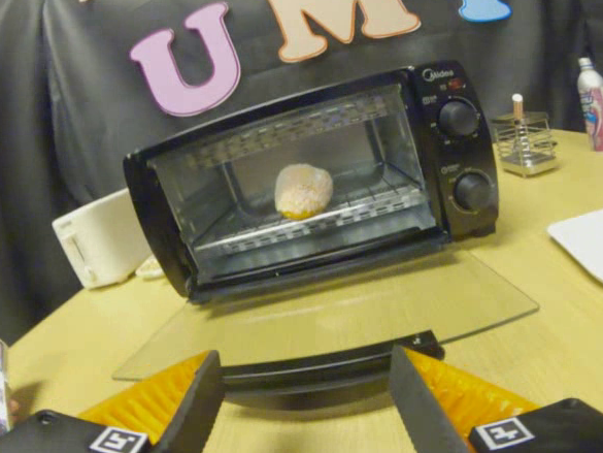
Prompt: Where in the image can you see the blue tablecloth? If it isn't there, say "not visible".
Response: not visible

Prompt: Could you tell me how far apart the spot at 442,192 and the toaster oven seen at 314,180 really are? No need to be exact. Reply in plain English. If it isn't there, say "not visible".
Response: 0.12 m

